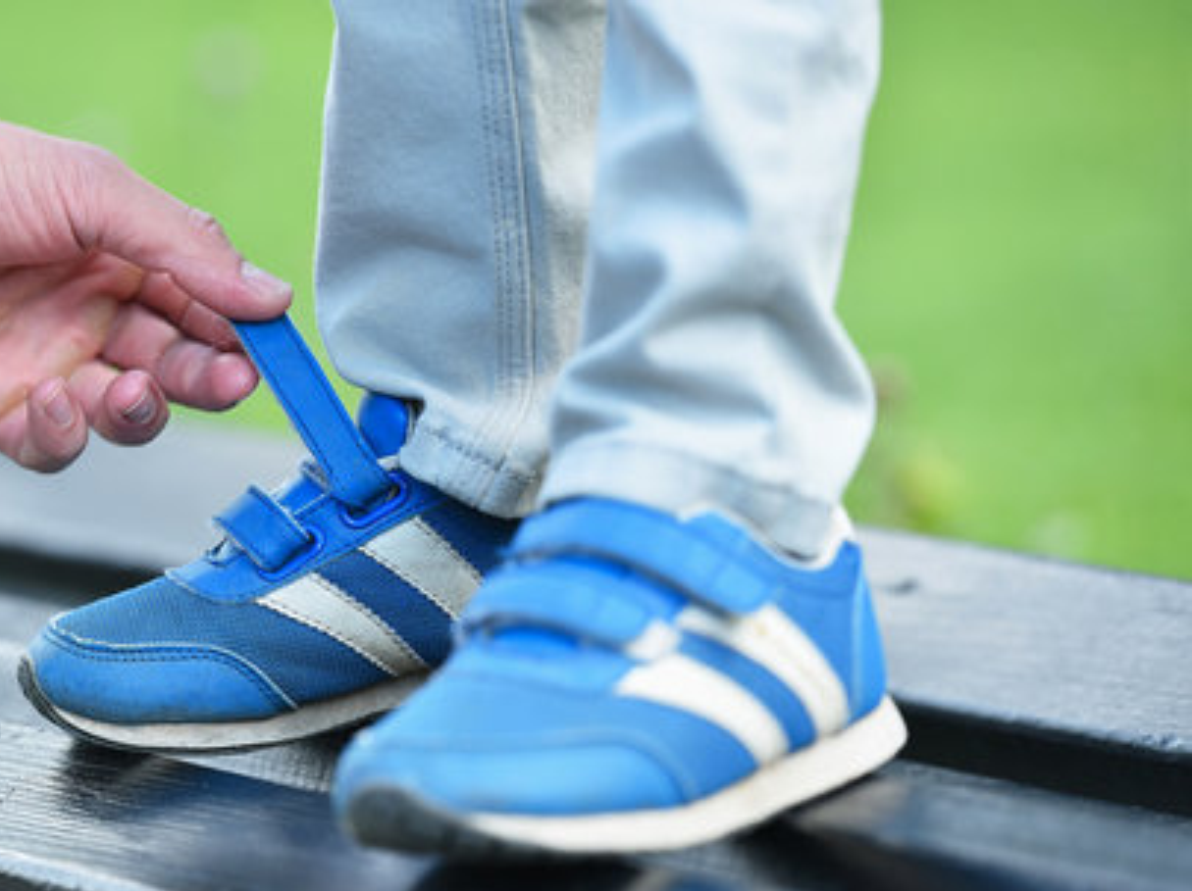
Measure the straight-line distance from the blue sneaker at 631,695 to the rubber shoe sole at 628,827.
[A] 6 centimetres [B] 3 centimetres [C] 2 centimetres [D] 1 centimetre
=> [B]
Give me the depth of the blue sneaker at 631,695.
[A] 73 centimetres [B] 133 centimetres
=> [A]
